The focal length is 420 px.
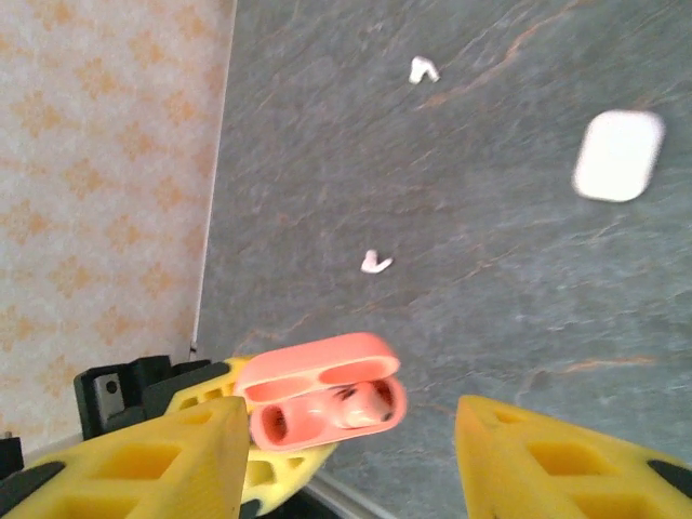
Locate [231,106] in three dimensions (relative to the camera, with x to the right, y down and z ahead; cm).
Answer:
(-18.1, -22.8, 64.2)

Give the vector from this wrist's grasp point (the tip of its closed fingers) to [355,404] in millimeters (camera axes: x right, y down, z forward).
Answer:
(1, 19, 59)

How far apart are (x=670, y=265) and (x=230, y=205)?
525mm

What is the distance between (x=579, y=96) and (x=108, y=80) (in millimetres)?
620

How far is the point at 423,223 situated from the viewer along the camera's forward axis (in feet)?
1.304

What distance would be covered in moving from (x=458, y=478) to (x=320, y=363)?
0.276 meters

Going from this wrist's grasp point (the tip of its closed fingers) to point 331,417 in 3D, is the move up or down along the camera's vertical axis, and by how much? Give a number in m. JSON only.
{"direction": "down", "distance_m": 0.026}

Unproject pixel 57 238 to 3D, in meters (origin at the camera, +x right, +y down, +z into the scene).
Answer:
(-0.408, -0.024, 0.584)

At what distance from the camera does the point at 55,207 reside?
1.903 feet

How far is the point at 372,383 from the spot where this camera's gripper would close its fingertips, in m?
0.070

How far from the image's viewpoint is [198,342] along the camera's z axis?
0.654m

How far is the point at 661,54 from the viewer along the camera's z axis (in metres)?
0.282

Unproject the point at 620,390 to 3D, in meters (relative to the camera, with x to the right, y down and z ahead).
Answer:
(0.182, 0.091, 0.283)

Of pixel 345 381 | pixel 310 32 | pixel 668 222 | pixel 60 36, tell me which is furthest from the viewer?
pixel 60 36

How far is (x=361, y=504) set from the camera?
0.420 meters

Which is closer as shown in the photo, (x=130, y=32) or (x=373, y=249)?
(x=373, y=249)

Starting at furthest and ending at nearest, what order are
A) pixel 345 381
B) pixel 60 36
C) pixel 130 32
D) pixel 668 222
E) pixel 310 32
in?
pixel 130 32
pixel 60 36
pixel 310 32
pixel 668 222
pixel 345 381

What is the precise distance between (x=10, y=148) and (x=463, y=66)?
562 millimetres

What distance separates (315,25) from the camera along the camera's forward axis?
1.723ft

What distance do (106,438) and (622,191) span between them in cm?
31.4

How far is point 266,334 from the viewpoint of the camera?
0.542 m

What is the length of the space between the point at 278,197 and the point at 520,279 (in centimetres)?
32.6

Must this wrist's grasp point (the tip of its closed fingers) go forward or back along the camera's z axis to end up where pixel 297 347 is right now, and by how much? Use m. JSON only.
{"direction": "forward", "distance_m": 0.061}

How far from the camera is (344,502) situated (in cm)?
43.5

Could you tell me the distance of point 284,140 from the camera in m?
0.546

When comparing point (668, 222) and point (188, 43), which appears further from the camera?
point (188, 43)

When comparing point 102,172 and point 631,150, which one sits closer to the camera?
point 631,150
